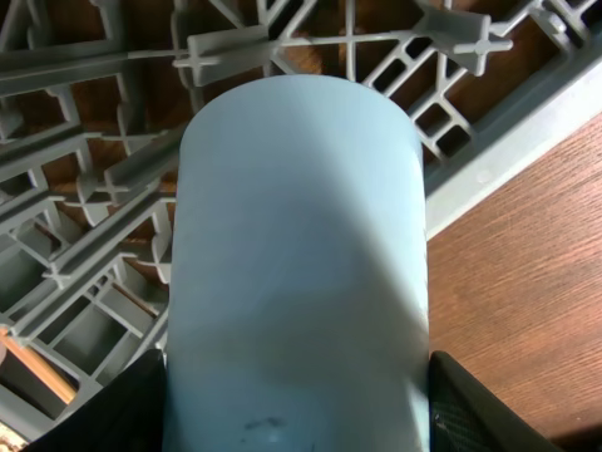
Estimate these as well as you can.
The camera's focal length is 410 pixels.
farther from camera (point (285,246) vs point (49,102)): Point (49,102).
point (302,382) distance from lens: 0.071 m.
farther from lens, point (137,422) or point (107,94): Point (107,94).
